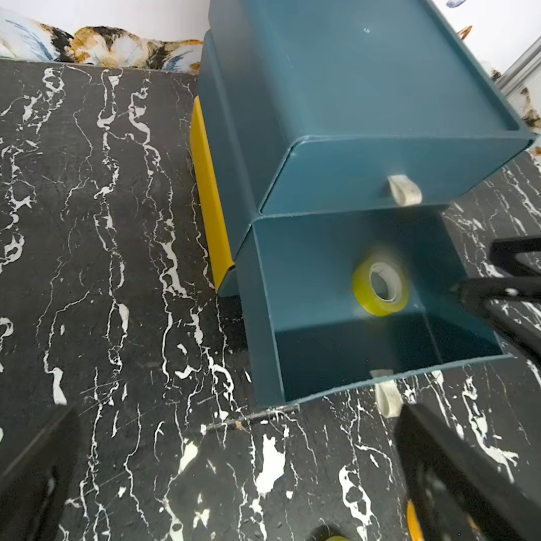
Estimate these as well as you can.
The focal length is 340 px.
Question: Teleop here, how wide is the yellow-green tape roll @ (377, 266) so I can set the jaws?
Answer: 5.2 centimetres

